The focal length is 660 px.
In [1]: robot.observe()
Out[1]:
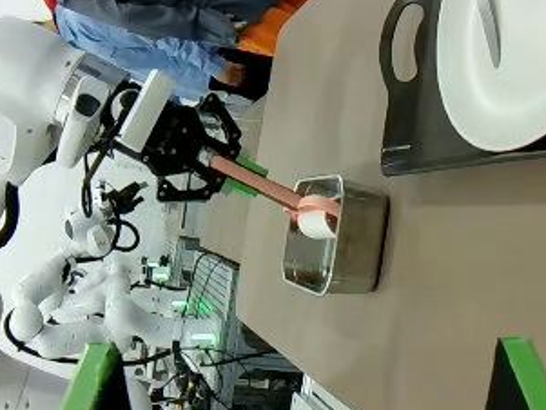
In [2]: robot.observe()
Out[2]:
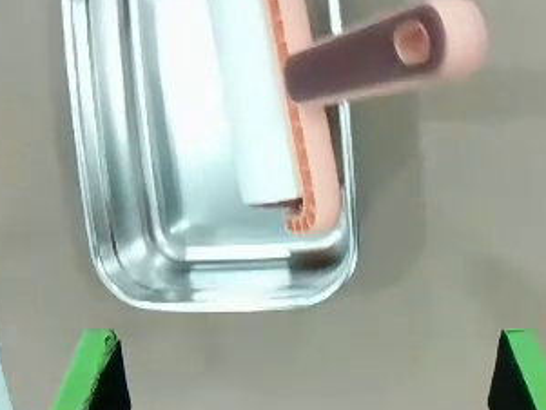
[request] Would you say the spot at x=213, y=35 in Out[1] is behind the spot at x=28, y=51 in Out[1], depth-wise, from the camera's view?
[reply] yep
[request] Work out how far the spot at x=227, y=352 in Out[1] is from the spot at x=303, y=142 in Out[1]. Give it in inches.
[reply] My estimate is 51.9 in.
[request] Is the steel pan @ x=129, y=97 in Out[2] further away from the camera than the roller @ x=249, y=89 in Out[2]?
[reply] yep
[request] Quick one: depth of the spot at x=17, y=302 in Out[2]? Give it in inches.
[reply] Roughly 15.2 in from the viewpoint.
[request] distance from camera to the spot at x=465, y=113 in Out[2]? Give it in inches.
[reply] Somewhere near 12.1 in.
